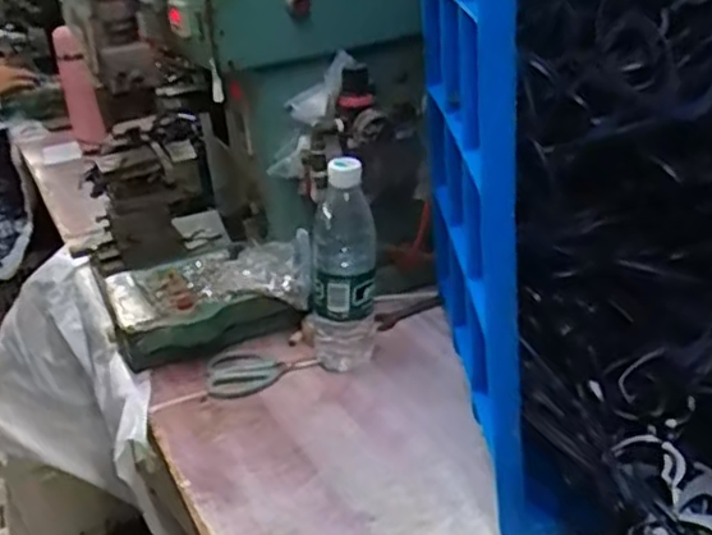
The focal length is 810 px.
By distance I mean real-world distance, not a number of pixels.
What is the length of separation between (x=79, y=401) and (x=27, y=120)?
923mm

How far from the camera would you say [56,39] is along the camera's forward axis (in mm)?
1699

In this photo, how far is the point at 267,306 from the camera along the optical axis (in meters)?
0.914

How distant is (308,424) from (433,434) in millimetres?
124

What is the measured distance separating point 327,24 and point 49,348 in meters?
0.677

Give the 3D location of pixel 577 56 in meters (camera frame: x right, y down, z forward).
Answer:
(0.174, -0.166, 0.637)

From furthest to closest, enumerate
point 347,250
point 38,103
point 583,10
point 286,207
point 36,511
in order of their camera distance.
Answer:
point 38,103 > point 36,511 > point 286,207 > point 347,250 > point 583,10

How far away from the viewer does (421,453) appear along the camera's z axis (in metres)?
0.741

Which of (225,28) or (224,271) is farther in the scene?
(224,271)

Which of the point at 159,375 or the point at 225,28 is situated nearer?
the point at 225,28

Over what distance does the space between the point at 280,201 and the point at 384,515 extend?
38.4cm

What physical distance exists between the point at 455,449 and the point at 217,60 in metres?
0.446

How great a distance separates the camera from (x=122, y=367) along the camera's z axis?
902 millimetres

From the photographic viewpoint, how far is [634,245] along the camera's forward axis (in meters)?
0.634

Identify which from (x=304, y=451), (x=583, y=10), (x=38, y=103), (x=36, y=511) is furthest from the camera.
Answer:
(x=38, y=103)

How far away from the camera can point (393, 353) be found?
0.897m

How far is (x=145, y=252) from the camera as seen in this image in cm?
108.0

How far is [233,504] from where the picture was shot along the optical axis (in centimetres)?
70.3

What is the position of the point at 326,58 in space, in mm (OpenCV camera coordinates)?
(-32, -226, 870)

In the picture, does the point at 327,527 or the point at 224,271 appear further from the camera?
the point at 224,271

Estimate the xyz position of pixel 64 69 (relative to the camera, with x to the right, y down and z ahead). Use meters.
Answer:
(-0.636, -0.431, 1.749)

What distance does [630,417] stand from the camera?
62.4cm

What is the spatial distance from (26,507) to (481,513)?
3.879 ft
